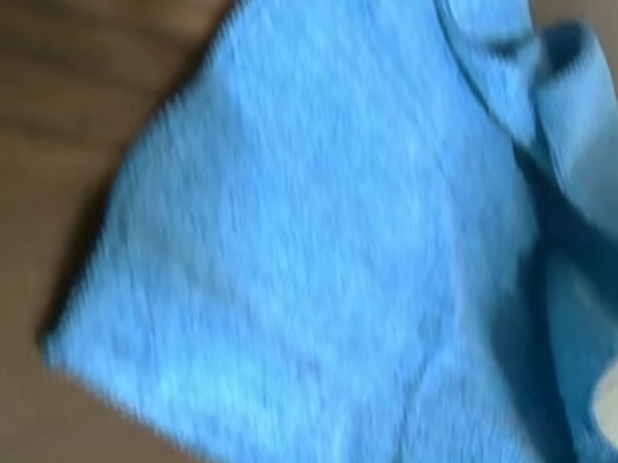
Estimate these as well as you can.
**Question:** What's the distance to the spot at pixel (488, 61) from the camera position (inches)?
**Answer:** 10.0 inches

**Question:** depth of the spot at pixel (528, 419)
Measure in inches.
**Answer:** 10.5 inches

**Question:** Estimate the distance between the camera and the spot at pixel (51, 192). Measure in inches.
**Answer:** 5.4 inches

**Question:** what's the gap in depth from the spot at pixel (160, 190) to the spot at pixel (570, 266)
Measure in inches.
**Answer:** 5.4 inches

